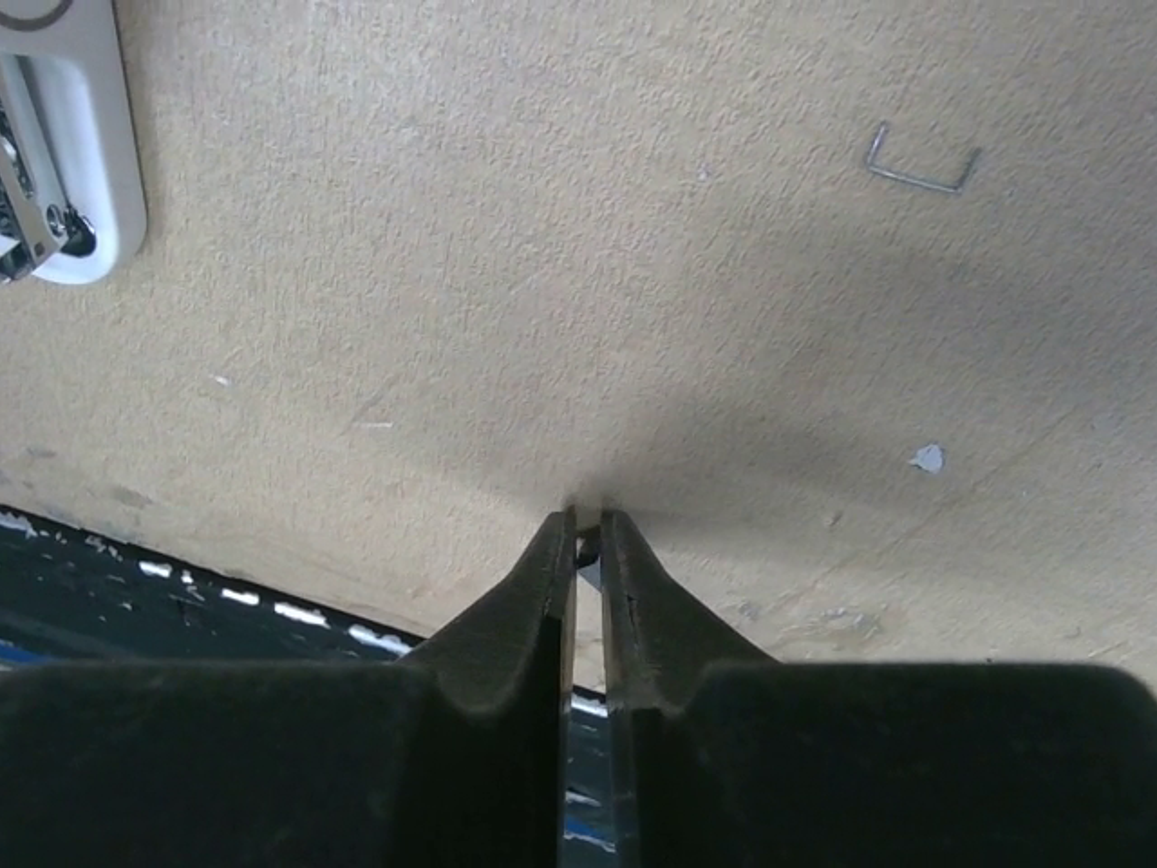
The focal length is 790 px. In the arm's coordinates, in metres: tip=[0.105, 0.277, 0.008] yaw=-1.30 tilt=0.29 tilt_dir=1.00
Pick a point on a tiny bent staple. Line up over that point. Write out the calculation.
Tiny bent staple: at (888, 172)
Going straight down, the gripper lands at: (590, 520)
Offset right in the picture ≈ 0.039 m
Offset up in the picture ≈ 0.070 m
Picture right, in the arm's axes = (cos(yaw), sin(yaw)) = (cos(-1.30), sin(-1.30)) = (0.267, -0.964)
Picture up, in the arm's axes = (-sin(yaw), cos(yaw)) = (0.964, 0.267)
Move = offset right × picture right + offset up × picture up = 0.039 × (0.267, -0.964) + 0.070 × (0.964, 0.267) = (0.078, -0.019) m
Goal = tip + move = (0.105, 0.277) + (0.078, -0.019) = (0.183, 0.258) m
Length of the move = √(0.078² + (-0.019)²) = 0.080 m
Lined up to begin with (within 0.02 m)? 0.080 ≥ 0.02, so no
